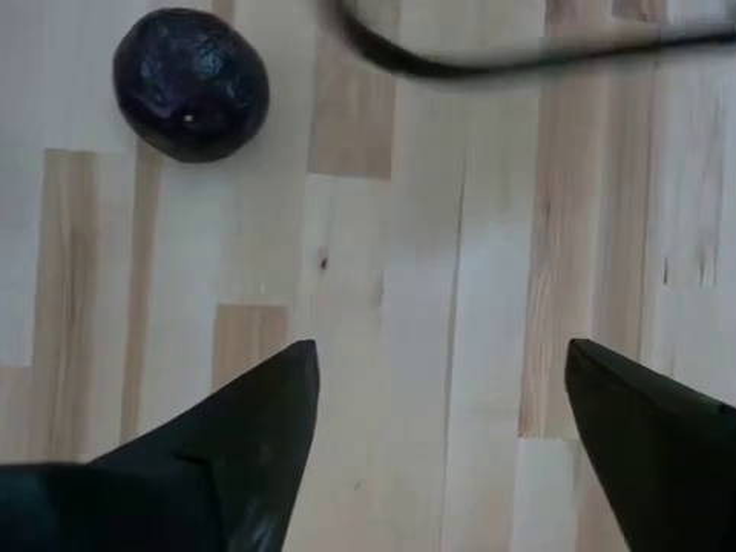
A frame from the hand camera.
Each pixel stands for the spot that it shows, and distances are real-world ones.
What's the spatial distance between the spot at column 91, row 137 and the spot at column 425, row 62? That's roughly 18.3cm.
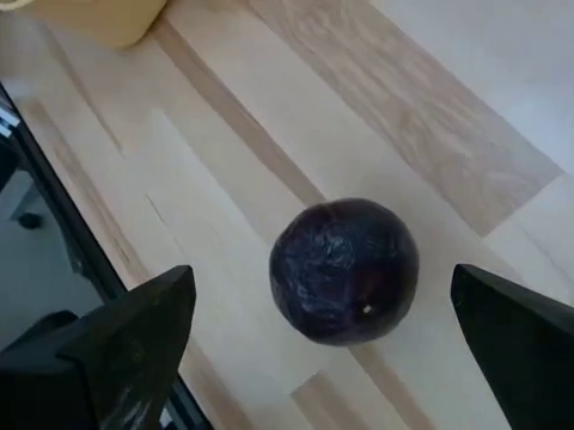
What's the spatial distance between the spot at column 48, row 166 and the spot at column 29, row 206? That's roughly 158.8cm.
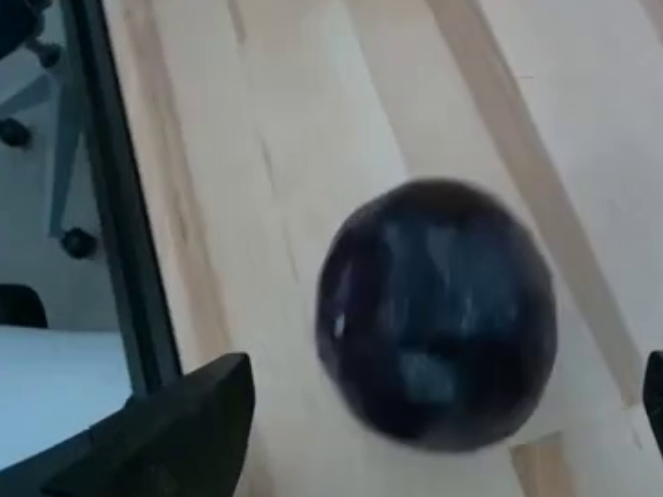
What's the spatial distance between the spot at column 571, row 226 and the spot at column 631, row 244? That's roughly 1.8cm.
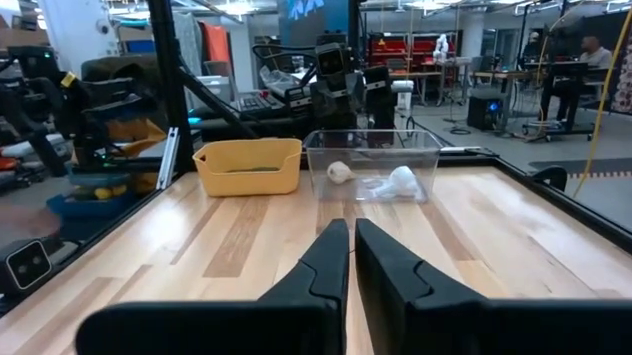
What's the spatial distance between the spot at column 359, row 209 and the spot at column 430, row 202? That's roughly 12.1cm.
